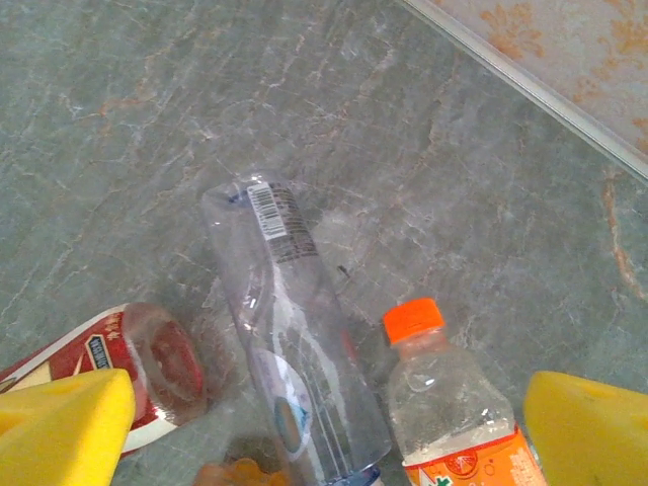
[INFO] more remote of the spot at pixel column 567, row 389 and the spot at pixel column 412, row 184: spot at pixel column 412, row 184
[INFO] more remote of the spot at pixel column 625, row 221 and the spot at pixel column 61, row 58: spot at pixel column 61, row 58
[INFO] more remote of the spot at pixel column 588, row 191 and the spot at pixel column 97, row 360: spot at pixel column 588, row 191
